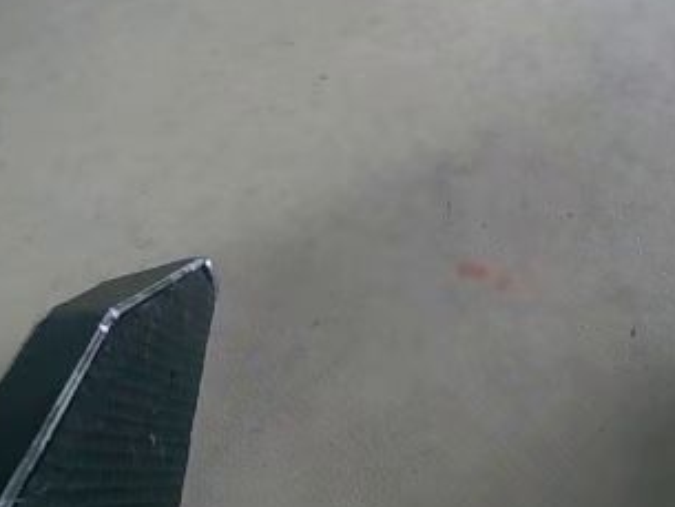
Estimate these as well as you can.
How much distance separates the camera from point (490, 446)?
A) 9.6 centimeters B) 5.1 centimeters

A) 9.6 centimeters

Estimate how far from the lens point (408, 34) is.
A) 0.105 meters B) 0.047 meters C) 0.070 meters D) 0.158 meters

D) 0.158 meters

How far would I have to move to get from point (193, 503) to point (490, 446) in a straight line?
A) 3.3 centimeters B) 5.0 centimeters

A) 3.3 centimeters

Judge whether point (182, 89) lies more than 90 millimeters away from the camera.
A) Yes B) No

A) Yes

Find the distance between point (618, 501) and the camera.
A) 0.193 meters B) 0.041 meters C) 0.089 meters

C) 0.089 meters

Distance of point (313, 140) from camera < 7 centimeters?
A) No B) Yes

A) No

